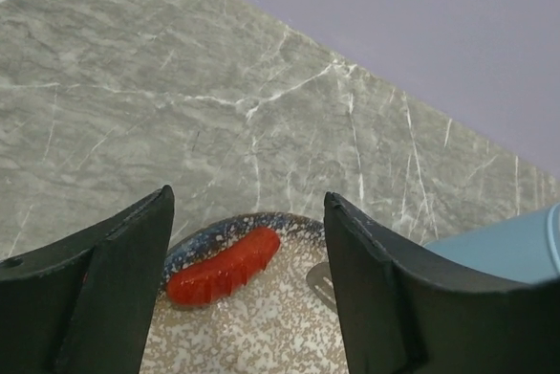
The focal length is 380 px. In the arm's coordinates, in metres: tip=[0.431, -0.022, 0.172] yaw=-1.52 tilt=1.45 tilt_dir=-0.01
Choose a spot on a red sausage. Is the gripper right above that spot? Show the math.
Red sausage: at (209, 280)
Where the gripper would land: (152, 279)
Gap right in the picture ≈ 0.031 m
Gap up in the picture ≈ -0.004 m
Picture right, in the arm's axes = (cos(yaw), sin(yaw)) = (cos(-1.52), sin(-1.52)) = (0.051, -0.999)
Picture up, in the arm's axes = (-sin(yaw), cos(yaw)) = (0.999, 0.051)
Move = gap right × picture right + gap up × picture up = 0.031 × (0.051, -0.999) + (-0.004) × (0.999, 0.051) = (-0.002, -0.031) m
Goal = tip + move = (0.431, -0.022) + (-0.002, -0.031) = (0.429, -0.053) m
Distance to move = √((-0.002)² + (-0.031)²) = 0.031 m
Lined up (within 0.02 m)? 0.031 ≥ 0.02, so no
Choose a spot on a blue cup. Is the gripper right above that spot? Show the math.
Blue cup: at (524, 248)
Where the gripper would land: (152, 279)
Gap right in the picture ≈ 0.263 m
Gap up in the picture ≈ 0.032 m
Picture right, in the arm's axes = (cos(yaw), sin(yaw)) = (cos(-1.52), sin(-1.52)) = (0.051, -0.999)
Picture up, in the arm's axes = (-sin(yaw), cos(yaw)) = (0.999, 0.051)
Move = gap right × picture right + gap up × picture up = 0.263 × (0.051, -0.999) + 0.032 × (0.999, 0.051) = (0.045, -0.261) m
Goal = tip + move = (0.431, -0.022) + (0.045, -0.261) = (0.476, -0.283) m
Distance to move = √(0.045² + (-0.261)²) = 0.265 m
Lined up (within 0.02 m)? 0.265 ≥ 0.02, so no
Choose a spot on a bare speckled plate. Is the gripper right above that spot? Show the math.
Bare speckled plate: at (270, 331)
Where the gripper would land: (152, 279)
Gap right in the picture ≈ 0.092 m
Gap up in the picture ≈ -0.029 m
Picture right, in the arm's axes = (cos(yaw), sin(yaw)) = (cos(-1.52), sin(-1.52)) = (0.051, -0.999)
Picture up, in the arm's axes = (-sin(yaw), cos(yaw)) = (0.999, 0.051)
Move = gap right × picture right + gap up × picture up = 0.092 × (0.051, -0.999) + (-0.029) × (0.999, 0.051) = (-0.024, -0.093) m
Goal = tip + move = (0.431, -0.022) + (-0.024, -0.093) = (0.407, -0.115) m
Distance to move = √((-0.024)² + (-0.093)²) = 0.096 m
Lined up (within 0.02 m)? 0.096 ≥ 0.02, so no
